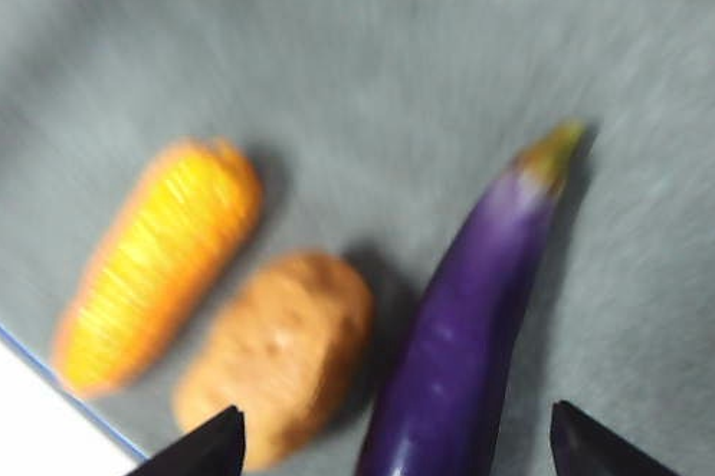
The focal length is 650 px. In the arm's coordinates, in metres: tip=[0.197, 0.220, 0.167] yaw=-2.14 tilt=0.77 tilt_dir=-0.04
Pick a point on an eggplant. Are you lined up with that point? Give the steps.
Eggplant: at (458, 358)
Going straight down, the gripper lands at: (558, 440)
Error right in the image ≈ -0.025 m
Error up in the image ≈ 0.027 m
Image right, in the arm's axes = (cos(yaw), sin(yaw)) = (cos(-2.14), sin(-2.14)) = (-0.539, -0.842)
Image up, in the arm's axes = (-sin(yaw), cos(yaw)) = (0.842, -0.539)
Move = error right × image right + error up × image up = -0.025 × (-0.539, -0.842) + 0.027 × (0.842, -0.539) = (0.036, 0.006) m
Target = tip + move = (0.197, 0.220) + (0.036, 0.006) = (0.233, 0.226) m
Distance to move = √(0.036² + 0.006²) = 0.036 m
Lined up (within 0.02 m)? 0.036 ≥ 0.02, so no
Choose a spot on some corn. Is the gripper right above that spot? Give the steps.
Corn: at (154, 263)
Going straight down, the gripper lands at: (558, 440)
Error right in the image ≈ -0.164 m
Error up in the image ≈ 0.074 m
Image right, in the arm's axes = (cos(yaw), sin(yaw)) = (cos(-2.14), sin(-2.14)) = (-0.539, -0.842)
Image up, in the arm's axes = (-sin(yaw), cos(yaw)) = (0.842, -0.539)
Move = error right × image right + error up × image up = -0.164 × (-0.539, -0.842) + 0.074 × (0.842, -0.539) = (0.151, 0.098) m
Target = tip + move = (0.197, 0.220) + (0.151, 0.098) = (0.348, 0.318) m
Distance to move = √(0.151² + 0.098²) = 0.180 m
Lined up (within 0.02 m)? 0.180 ≥ 0.02, so no
